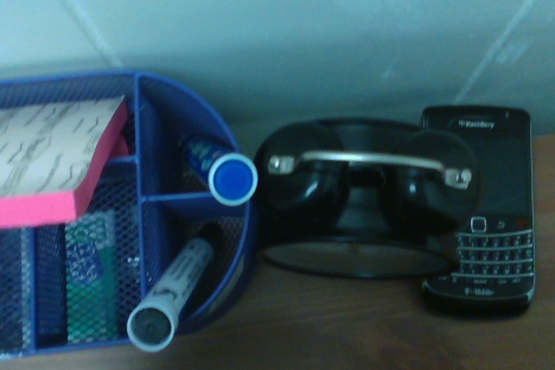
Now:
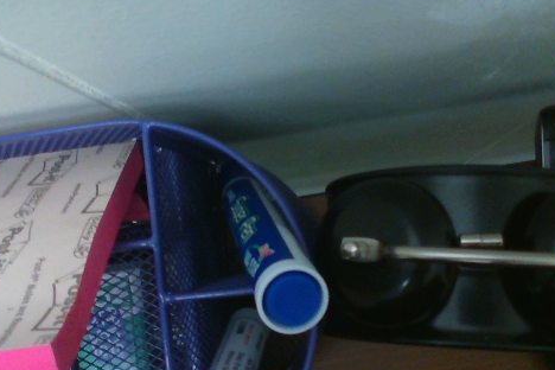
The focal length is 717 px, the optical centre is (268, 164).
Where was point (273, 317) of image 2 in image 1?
[220, 191]
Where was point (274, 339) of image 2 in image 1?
[216, 267]
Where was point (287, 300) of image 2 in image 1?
[230, 180]
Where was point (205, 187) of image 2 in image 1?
[171, 144]
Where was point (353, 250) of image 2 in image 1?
[277, 164]
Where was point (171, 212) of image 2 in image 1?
[148, 146]
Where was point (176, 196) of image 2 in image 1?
[152, 137]
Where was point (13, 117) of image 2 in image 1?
[41, 65]
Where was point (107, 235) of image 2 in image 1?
[104, 150]
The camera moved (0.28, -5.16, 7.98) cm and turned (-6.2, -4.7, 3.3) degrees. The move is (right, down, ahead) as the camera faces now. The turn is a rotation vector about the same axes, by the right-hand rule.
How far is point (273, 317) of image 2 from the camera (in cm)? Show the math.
Same point in image 1: (220, 191)
Lens distortion: small
Corrected for the turn = (220, 191) rotated by (6.2, 4.7, -3.3) degrees = (278, 114)
Disparity in y = 114 - 317 = -203 px
Pixels from centre = 114 - 164 = -50 px
Depth = (focal length * move down - pixels from centre * move ahead) / disparity = (717 * (-5.16) - (-50) * 7.98) / (-203) = (-3699.72 - (-399)) / (-203) = -3300.72 / (-203) = 16.3 cm
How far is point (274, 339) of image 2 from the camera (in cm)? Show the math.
Same point in image 1: (216, 267)
Lens distortion: small
Corrected for the turn = (216, 267) rotated by (6.2, 4.7, -3.3) degrees = (279, 190)
Disparity in y = 190 - 339 = -149 px
Pixels from centre = 190 - 164 = 26 px
Depth = (focal length * move down - pixels from centre * move ahead) / disparity = (717 * (-5.16) - 26 * 7.98) / (-149) = (-3699.72 - 207.48) / (-149) = -3907.2 / (-149) = 26.2 cm
